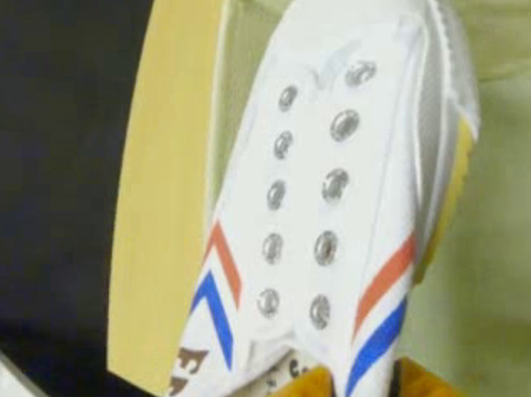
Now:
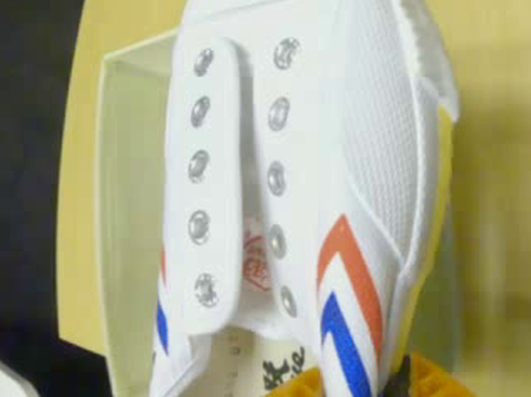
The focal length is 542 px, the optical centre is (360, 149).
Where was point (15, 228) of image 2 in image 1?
[62, 231]
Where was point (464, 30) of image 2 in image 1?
out of view
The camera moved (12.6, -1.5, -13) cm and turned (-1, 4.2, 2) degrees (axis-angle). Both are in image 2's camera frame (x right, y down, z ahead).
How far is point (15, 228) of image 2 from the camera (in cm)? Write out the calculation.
Match in image 1: (62, 231)
Lens distortion: too large to triangulate
Estimated depth ≈ 96.7 cm
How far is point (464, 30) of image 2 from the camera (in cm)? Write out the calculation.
Match in image 1: out of view, so can't triangulate
Estimated depth ≈ 39.4 cm
